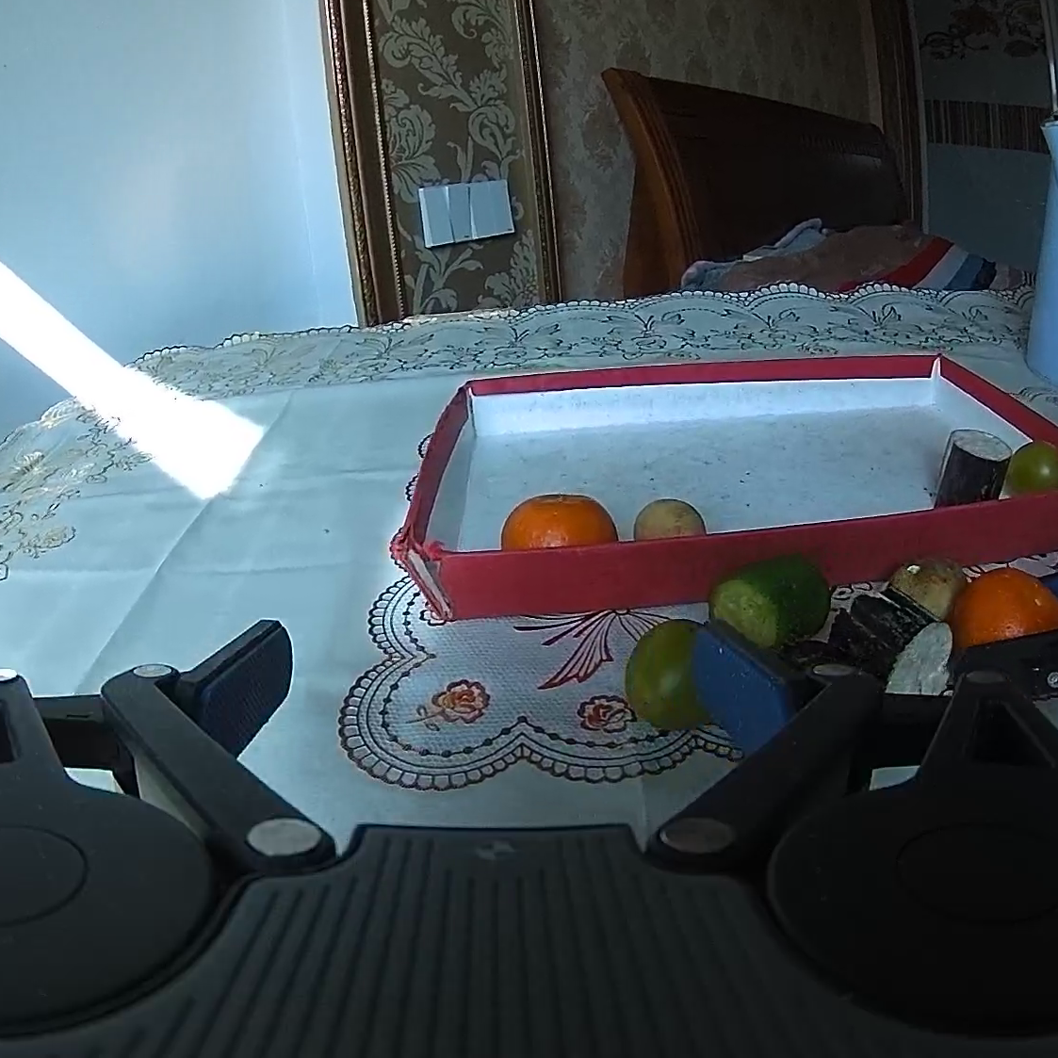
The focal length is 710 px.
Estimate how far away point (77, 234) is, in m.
0.74
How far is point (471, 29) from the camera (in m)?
0.96
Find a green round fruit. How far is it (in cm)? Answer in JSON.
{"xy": [659, 668], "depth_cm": 19.2}
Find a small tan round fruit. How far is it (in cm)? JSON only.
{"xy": [675, 515], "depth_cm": 26.7}
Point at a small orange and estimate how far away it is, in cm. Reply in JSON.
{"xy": [555, 519], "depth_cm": 25.4}
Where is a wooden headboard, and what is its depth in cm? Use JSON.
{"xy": [733, 170], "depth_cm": 142.5}
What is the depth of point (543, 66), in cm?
113.6
